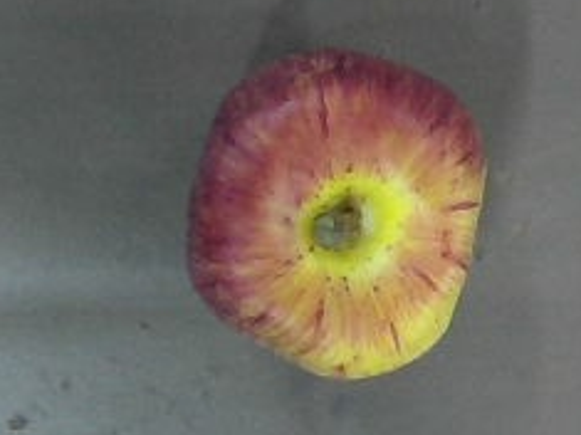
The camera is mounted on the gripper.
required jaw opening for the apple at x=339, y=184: 59 millimetres
